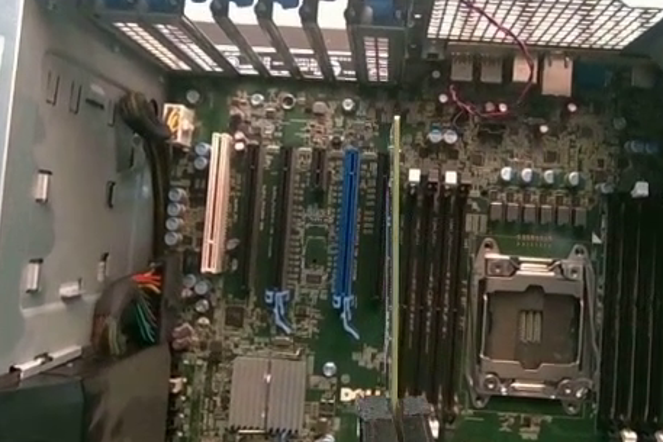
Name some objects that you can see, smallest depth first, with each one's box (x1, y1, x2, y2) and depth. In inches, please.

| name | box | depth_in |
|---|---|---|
| blue plastic part | [265, 290, 293, 335] | 13.4 |
| blue plastic part | [331, 148, 361, 339] | 13.5 |
| blue plastic part | [573, 61, 612, 90] | 13.9 |

